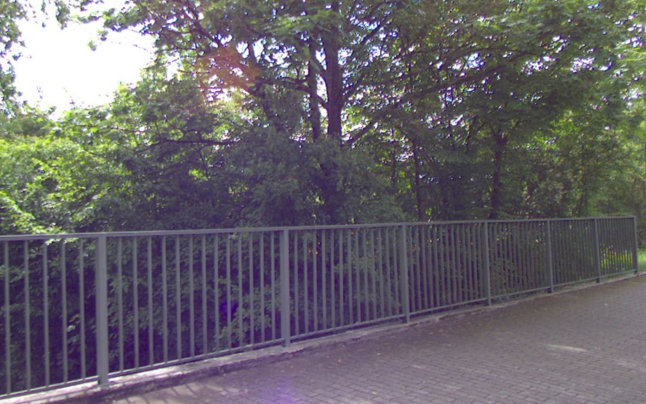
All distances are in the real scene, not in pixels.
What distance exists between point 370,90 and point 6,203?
6.07m

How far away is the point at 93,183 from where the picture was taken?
33.5ft

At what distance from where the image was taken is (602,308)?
9.16m

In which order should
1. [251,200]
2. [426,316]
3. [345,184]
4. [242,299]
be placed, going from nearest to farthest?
1. [242,299]
2. [345,184]
3. [251,200]
4. [426,316]

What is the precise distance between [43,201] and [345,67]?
551 cm

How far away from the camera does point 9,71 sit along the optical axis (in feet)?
60.1

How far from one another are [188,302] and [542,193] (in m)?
7.71

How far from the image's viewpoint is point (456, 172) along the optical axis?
10.1 metres

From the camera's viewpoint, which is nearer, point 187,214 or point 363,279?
point 363,279

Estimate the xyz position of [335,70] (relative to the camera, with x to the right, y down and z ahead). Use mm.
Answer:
(149, -1828, 9360)

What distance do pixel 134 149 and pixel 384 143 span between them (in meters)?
4.82

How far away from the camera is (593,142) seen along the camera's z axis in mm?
14326

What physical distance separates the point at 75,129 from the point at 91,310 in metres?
3.57

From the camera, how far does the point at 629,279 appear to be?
40.0 ft

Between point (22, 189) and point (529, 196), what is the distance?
9375 millimetres

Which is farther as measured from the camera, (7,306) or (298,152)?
(7,306)

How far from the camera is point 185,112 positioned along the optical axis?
884cm

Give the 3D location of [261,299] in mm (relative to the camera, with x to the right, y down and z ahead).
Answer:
(-938, 1409, 9504)

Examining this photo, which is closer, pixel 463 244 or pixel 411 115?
pixel 411 115

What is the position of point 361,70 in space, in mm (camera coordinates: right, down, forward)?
(558, -1986, 10295)

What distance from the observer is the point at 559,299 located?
9714mm

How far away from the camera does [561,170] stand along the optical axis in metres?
13.0

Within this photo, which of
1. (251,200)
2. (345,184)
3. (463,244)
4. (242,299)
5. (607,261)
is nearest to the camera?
(242,299)
